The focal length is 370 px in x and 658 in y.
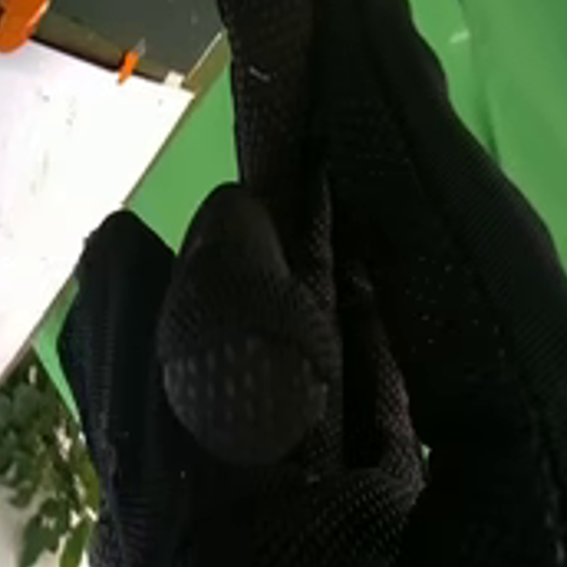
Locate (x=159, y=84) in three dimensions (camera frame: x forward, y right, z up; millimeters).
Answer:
(234, -81, 73)

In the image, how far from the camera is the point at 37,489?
97.56 inches

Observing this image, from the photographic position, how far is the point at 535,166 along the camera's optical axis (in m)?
1.270

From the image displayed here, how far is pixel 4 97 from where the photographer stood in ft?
0.347

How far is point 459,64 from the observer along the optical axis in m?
1.236

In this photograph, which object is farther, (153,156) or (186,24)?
(153,156)

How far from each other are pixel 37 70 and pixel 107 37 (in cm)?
3.2

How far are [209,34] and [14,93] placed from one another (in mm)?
170

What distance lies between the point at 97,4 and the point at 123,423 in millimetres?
90

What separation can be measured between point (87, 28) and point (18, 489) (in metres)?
3.042

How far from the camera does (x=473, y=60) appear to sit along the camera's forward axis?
1228mm

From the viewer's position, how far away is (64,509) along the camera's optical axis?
8.380 ft

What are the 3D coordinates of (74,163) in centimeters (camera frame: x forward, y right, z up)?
(19.2, -11.4, 3.7)

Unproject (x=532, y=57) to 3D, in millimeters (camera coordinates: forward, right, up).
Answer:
(1215, 783, 403)

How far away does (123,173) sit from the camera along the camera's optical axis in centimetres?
30.5

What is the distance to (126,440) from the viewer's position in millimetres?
69

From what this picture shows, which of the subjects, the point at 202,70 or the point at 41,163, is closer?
the point at 41,163

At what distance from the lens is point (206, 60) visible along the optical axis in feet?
0.988

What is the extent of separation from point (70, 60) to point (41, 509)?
3.045 m

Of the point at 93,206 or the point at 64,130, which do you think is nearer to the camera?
the point at 64,130
